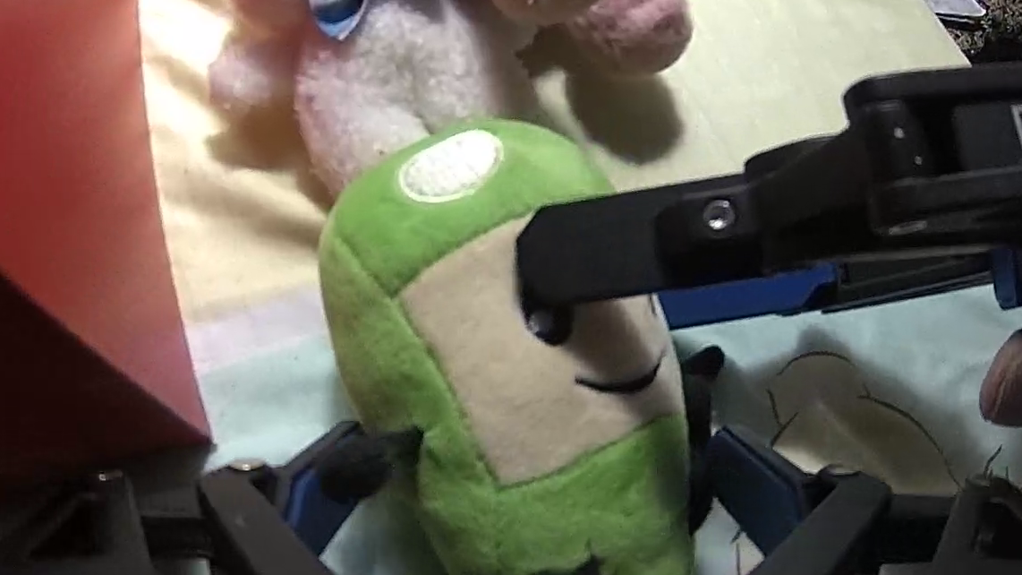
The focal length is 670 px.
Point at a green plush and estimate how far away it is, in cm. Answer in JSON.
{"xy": [548, 478], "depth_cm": 11.9}
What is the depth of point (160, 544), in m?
0.084
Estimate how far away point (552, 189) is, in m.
0.134
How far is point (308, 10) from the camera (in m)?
0.169
